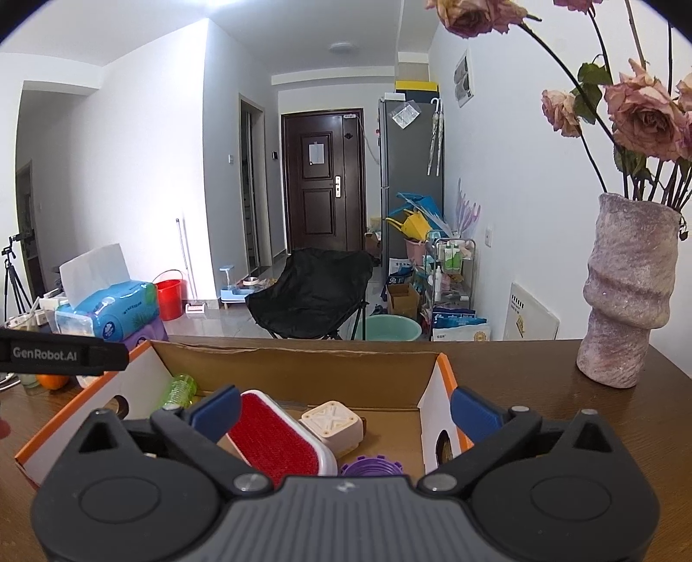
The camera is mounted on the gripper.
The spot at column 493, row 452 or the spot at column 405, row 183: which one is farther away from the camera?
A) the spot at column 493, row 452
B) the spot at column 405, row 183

B) the spot at column 405, row 183

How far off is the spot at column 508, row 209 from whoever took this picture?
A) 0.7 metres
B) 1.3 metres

B) 1.3 metres

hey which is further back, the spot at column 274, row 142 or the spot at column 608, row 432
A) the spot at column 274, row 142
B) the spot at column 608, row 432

A) the spot at column 274, row 142

